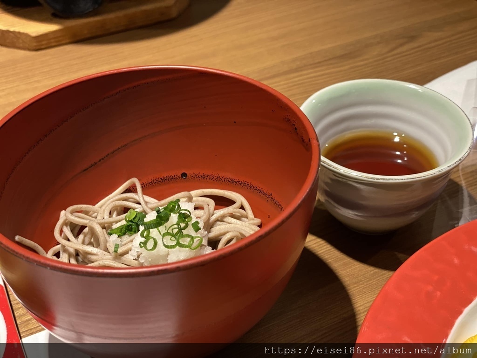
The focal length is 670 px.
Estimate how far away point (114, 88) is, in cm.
32.0
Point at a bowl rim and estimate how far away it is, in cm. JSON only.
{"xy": [393, 178], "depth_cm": 29.3}
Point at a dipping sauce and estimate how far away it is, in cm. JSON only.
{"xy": [379, 153], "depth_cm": 35.2}
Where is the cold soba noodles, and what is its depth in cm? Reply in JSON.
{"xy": [148, 227], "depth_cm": 29.0}
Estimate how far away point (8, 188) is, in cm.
28.3
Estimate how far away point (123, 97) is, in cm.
32.4
